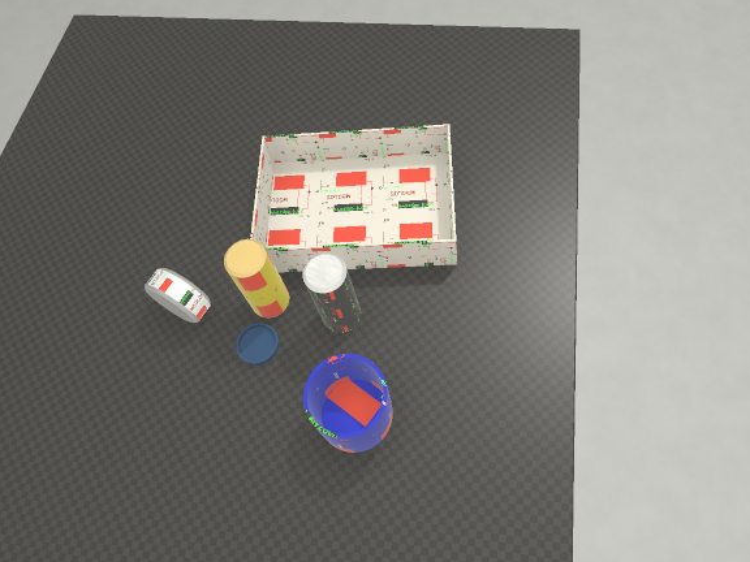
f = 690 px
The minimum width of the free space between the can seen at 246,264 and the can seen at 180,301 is 0.048 metres.
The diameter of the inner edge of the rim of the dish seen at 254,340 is 0.051 metres.
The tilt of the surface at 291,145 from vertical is 0°.
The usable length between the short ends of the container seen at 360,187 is 0.269 metres.
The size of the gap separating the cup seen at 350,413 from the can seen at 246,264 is 0.125 metres.
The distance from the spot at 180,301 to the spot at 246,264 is 0.119 metres.
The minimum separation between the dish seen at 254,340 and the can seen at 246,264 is 0.010 metres.
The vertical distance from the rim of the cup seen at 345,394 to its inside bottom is 0.080 metres.
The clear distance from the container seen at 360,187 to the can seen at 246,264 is 0.017 metres.
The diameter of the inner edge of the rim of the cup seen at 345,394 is 0.088 metres.
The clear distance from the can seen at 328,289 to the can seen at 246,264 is 0.049 metres.
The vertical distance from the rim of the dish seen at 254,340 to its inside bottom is 0.007 metres.
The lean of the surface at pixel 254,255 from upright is 89°.
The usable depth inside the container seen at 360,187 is 0.064 metres.
